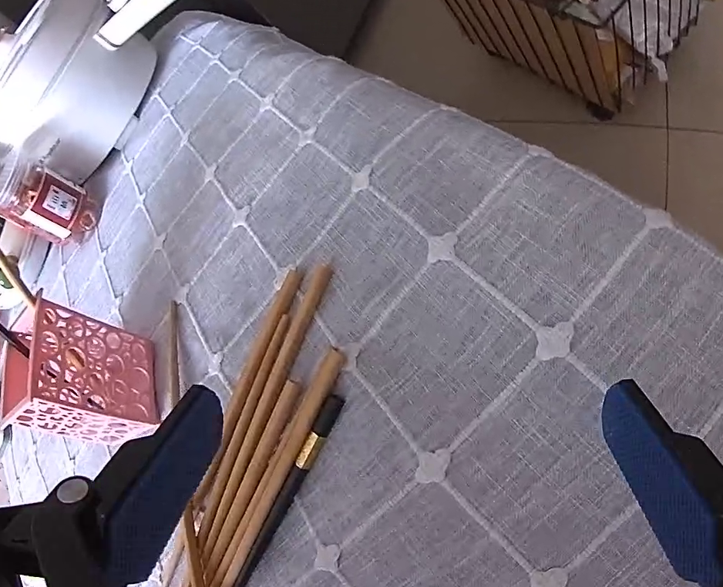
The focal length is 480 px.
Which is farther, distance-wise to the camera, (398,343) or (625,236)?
(398,343)

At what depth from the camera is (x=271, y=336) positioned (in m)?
0.264

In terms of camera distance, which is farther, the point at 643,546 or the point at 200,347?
the point at 200,347

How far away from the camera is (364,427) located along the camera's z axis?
0.216 meters

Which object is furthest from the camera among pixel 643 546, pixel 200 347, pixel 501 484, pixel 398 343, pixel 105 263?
pixel 105 263

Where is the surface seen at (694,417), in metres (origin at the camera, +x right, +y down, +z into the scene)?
(0.120, 0.048, 0.139)

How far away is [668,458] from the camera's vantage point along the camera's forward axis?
7.1 centimetres

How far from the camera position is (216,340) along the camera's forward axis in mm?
294

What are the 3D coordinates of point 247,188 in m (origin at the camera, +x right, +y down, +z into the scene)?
(-0.081, -0.073, 0.324)

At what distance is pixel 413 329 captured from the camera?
0.217 m

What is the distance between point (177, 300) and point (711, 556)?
33.9cm

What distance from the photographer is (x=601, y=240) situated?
0.590ft

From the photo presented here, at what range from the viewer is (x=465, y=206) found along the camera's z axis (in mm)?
222

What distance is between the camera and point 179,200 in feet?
1.219

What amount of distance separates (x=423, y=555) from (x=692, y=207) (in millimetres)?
480

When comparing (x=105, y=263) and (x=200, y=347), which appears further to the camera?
(x=105, y=263)

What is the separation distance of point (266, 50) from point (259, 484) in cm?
34.5

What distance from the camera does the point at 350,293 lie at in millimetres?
246

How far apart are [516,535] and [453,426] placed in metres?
0.054

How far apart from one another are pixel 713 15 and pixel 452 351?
2.244 feet

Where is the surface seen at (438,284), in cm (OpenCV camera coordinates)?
(3.5, -0.4, 21.7)

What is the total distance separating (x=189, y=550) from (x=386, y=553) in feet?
0.431

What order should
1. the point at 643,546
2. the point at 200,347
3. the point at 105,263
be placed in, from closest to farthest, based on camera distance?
the point at 643,546
the point at 200,347
the point at 105,263
